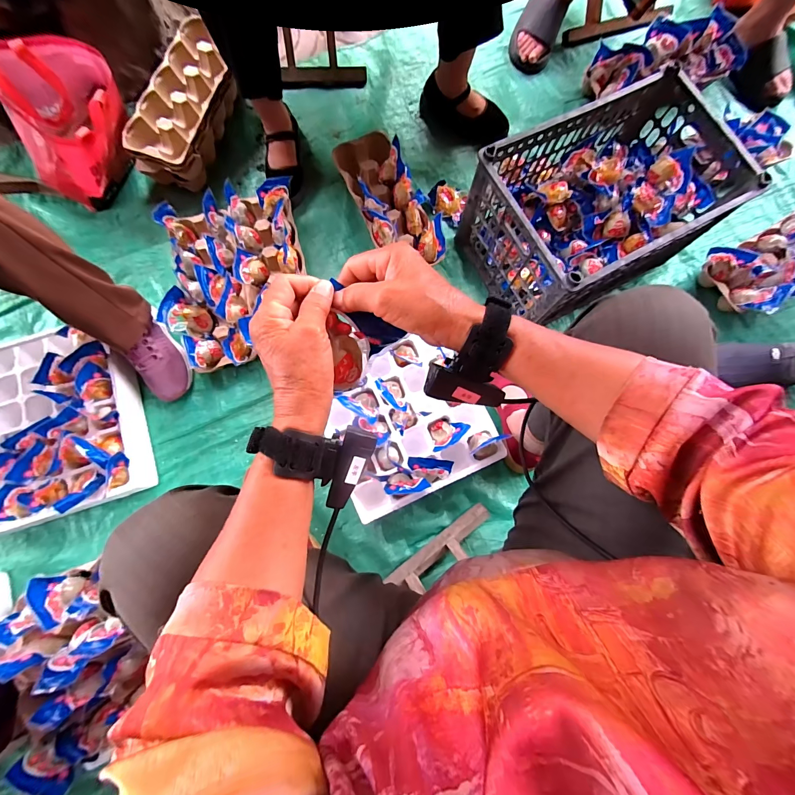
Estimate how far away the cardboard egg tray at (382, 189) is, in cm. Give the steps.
Edge pixels: (367, 133), (429, 263)
True span ≈ 35.0 cm
Span in the image = √((429 - 367)² + (263 - 133)²) = 144 px
Focal length ≈ 350 px
Distance = focal length × true span / span in the image = 350 × 35.0 / 144 = 85.1 cm
